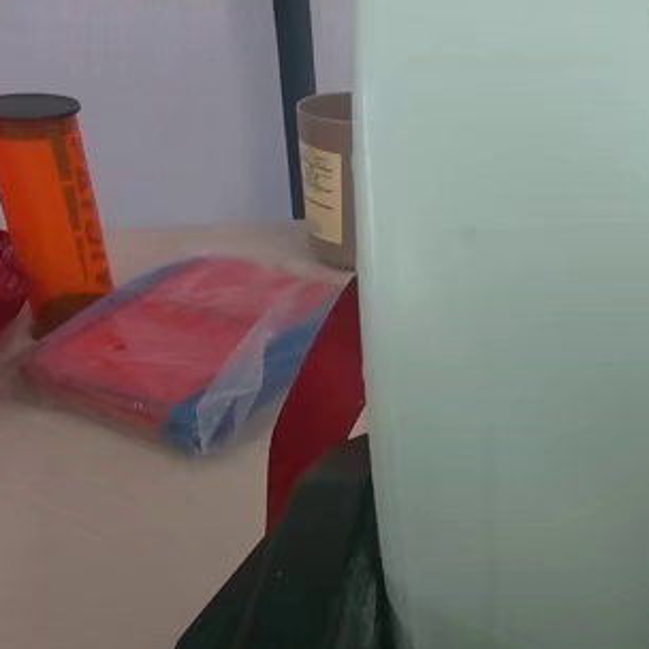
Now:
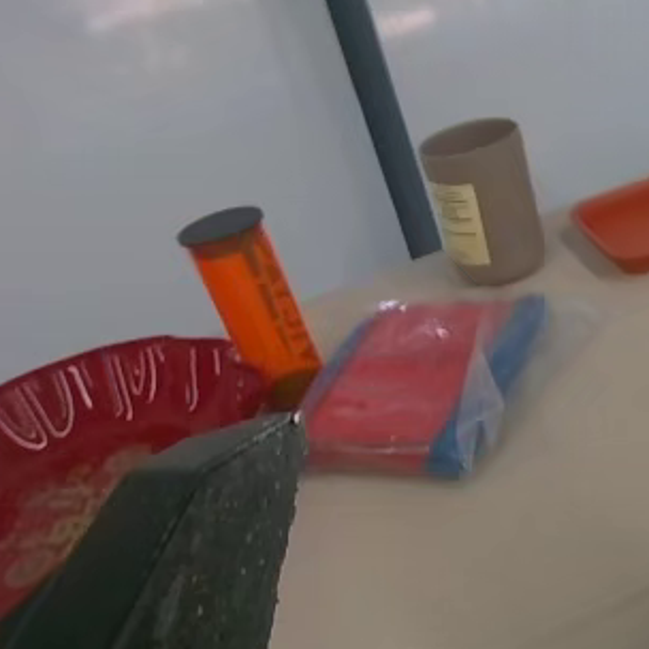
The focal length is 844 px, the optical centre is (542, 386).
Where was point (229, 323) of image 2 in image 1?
[11, 217]
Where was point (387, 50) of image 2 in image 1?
[326, 3]
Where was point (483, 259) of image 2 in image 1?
[336, 237]
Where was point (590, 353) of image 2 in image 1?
hidden
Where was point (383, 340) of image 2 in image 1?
[182, 286]
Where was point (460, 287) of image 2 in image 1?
[308, 261]
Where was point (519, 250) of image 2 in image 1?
hidden
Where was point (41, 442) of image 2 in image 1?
out of view
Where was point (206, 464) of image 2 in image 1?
on the gripper
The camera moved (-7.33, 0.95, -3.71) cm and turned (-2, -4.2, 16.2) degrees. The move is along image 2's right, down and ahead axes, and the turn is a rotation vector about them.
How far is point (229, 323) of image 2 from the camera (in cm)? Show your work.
In image 1: (11, 217)
Lens distortion: too large to triangulate
Estimated depth ~ 45.6 cm
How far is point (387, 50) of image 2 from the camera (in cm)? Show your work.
In image 1: (326, 3)
Lens distortion: small
Without the rotation = (326, 3) rotated by (2, 4.2, -16.2) degrees = (286, 43)
Shift in x = 286 - 387 = -101 px
Pixels from centre = 286 - 542 = -256 px
Depth = (focal length * move right - pixels from centre * move ahead) / shift = (844 * (-7.33) - (-256) * (-3.71)) / (-101) = (-6186.52 - 949.76) / (-101) = -7136.28 / (-101) = 70.7 cm
